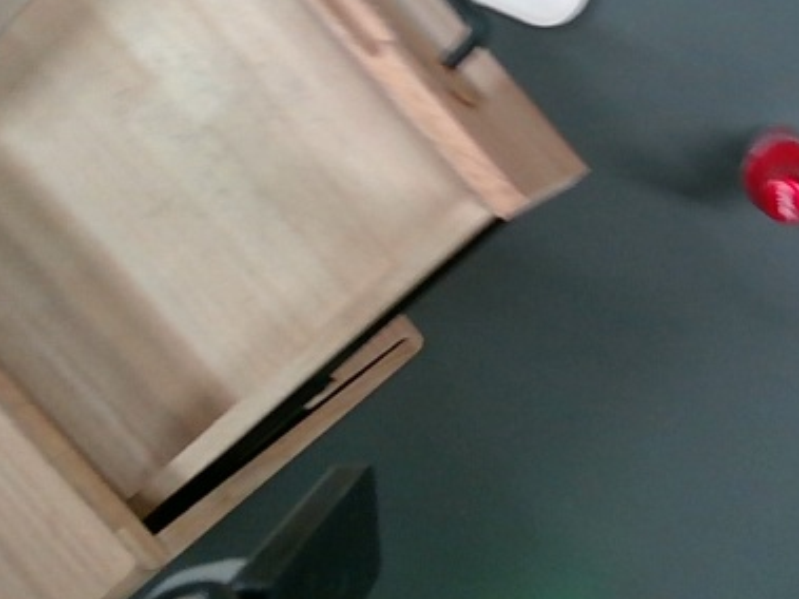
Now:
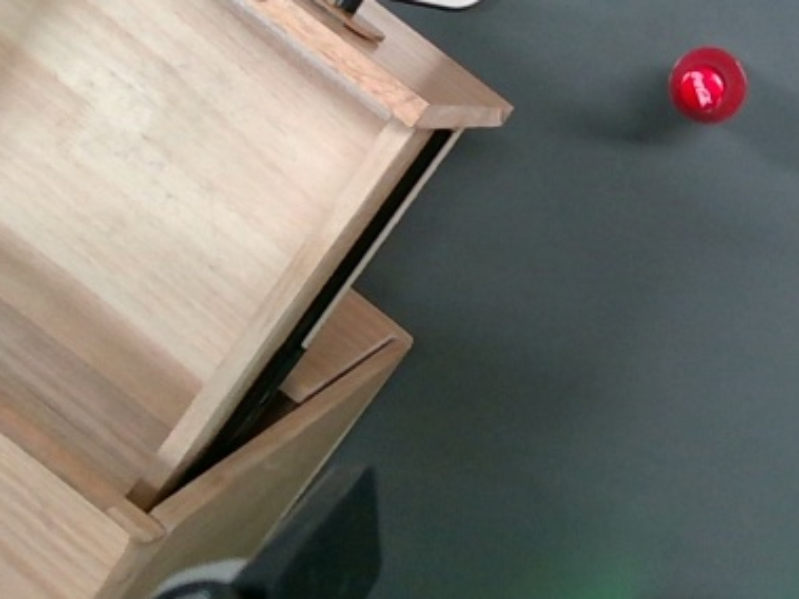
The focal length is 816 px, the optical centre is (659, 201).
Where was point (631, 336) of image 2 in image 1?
[641, 383]
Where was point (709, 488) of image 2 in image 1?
[685, 543]
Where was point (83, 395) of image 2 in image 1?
[96, 372]
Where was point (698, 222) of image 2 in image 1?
[733, 288]
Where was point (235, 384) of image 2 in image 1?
[261, 413]
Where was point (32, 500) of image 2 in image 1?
[41, 505]
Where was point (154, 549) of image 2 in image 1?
[155, 571]
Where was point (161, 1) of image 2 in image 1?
out of view
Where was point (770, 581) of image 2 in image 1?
out of view
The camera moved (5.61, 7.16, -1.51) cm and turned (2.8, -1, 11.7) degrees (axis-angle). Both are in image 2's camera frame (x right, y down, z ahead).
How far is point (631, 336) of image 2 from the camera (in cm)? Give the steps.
Match in image 1: (641, 383)
Lens distortion: small
Corrected for the turn = (641, 383) rotated by (-2.8, 1, -11.7) degrees = (697, 424)
Shift in y = 424 - 336 = 88 px
Pixels from centre = 424 - 201 = 223 px
Depth = (focal length * move down - pixels from centre * move ahead) / shift = (816 * 7.16 - 223 * (-1.51)) / 88 = (5842.56 - (-336.73)) / 88 = 6179.29 / 88 = 70.2 cm
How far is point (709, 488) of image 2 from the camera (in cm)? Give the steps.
Match in image 1: (685, 543)
Lens distortion: small
Corrected for the turn = (685, 543) rotated by (-2.8, 1, -11.7) degrees = (774, 577)
Shift in y = 577 - 488 = 89 px
Pixels from centre = 577 - 201 = 376 px
Depth = (focal length * move down - pixels from centre * move ahead) / shift = (816 * 7.16 - 376 * (-1.51)) / 89 = (5842.56 - (-567.76)) / 89 = 6410.32 / 89 = 72.0 cm
